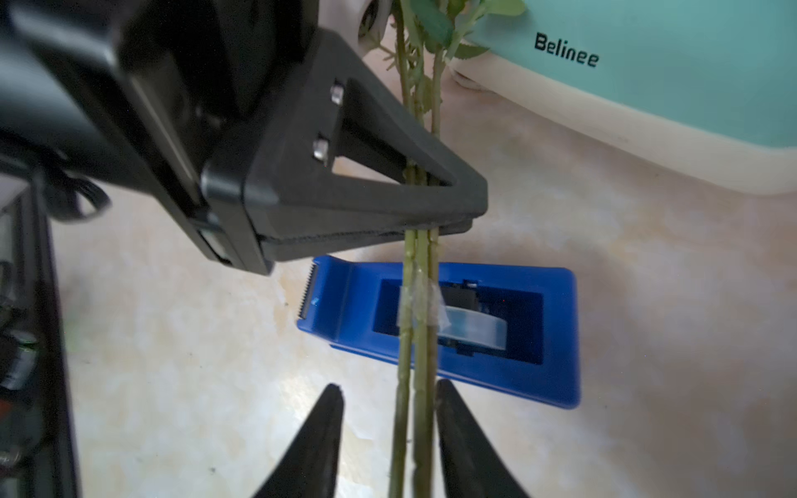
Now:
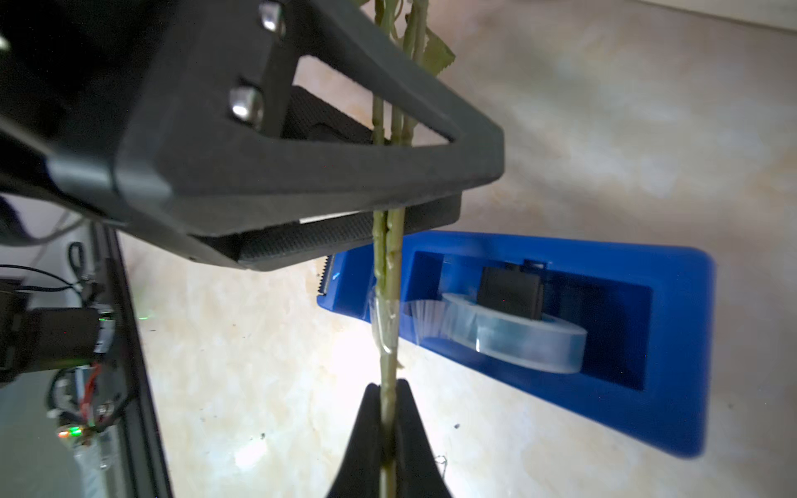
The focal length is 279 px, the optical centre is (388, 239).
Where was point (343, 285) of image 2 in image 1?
[321, 309]
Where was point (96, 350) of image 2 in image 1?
[6, 384]
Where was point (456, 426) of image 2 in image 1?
hidden
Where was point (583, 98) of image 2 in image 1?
[508, 175]
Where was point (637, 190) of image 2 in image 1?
[543, 245]
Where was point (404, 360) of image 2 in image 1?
[364, 384]
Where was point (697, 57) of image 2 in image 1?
[577, 159]
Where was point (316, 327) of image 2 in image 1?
[280, 354]
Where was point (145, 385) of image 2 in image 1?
[66, 426]
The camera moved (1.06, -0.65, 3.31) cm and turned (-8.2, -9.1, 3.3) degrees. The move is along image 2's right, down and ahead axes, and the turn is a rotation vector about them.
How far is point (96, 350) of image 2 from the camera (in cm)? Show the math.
Same point in image 1: (6, 384)
Lens distortion: small, but non-square pixels can throw off triangulation
Depth by eye: about 32.4 cm
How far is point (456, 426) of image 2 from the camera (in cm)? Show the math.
Same point in image 1: hidden, so can't triangulate
Depth by eye: about 16.5 cm
